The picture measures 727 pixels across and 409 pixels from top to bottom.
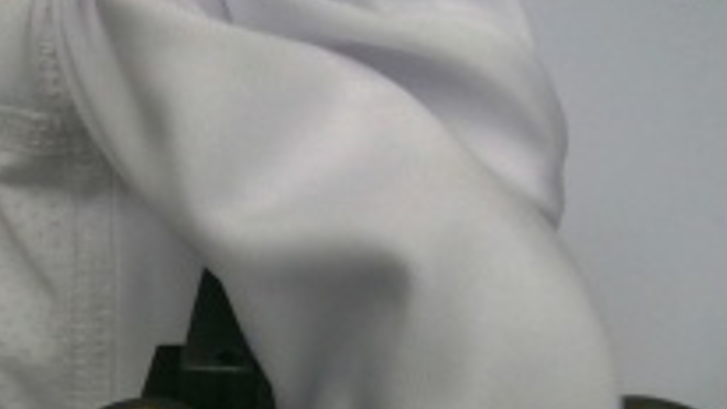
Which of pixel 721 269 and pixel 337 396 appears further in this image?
pixel 721 269

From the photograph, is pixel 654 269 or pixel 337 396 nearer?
pixel 337 396

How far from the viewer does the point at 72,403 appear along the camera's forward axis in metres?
0.112

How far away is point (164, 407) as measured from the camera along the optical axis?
0.075m

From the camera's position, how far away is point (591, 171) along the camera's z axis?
1.107ft

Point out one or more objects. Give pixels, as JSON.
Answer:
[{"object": "twisted cloth", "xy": [319, 135]}]

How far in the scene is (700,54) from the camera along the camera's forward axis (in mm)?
396

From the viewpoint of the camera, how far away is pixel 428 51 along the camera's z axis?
9.5 cm

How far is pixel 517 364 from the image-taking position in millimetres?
71

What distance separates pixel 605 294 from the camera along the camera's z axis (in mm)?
298

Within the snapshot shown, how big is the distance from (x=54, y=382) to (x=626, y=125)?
302 millimetres

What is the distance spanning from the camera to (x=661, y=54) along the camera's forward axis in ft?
1.287

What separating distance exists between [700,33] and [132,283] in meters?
0.370

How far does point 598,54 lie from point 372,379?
34.3cm

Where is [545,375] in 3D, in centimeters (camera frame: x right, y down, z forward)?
(1.6, 1.6, 7.1)

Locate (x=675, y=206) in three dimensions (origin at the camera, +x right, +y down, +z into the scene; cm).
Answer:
(12.7, 0.2, 33.2)
